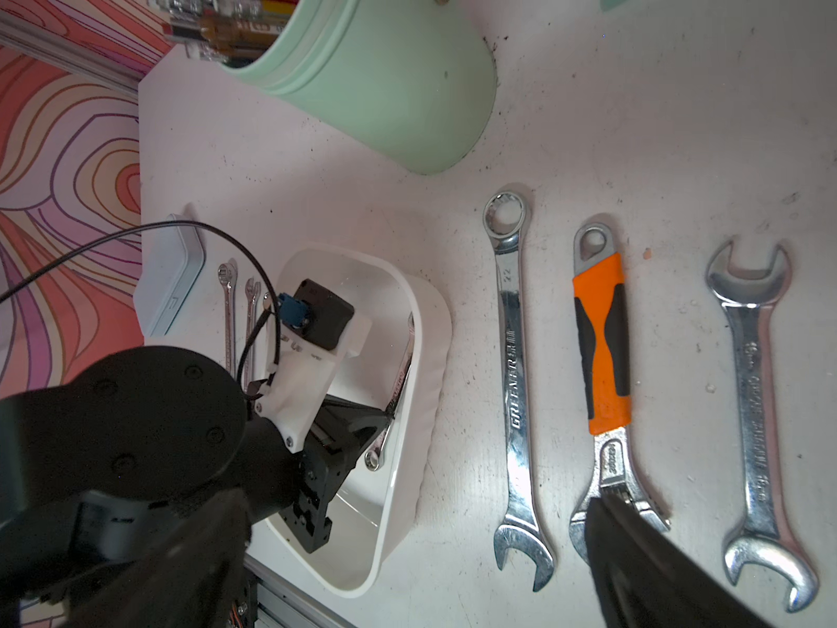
Centering the claw on the small wrench @ column 599, row 280 means moving it 105mm to the right and 8mm up.
Centering the claw on the open-ended wrench @ column 519, row 533 means moving it 66mm to the right and 158mm down.
The small wrench @ column 599, row 280 lies at roughly 217mm from the camera.
In the pointing direction, the distance still to close between the jaws and the open-ended wrench @ column 519, row 533 is 99mm.
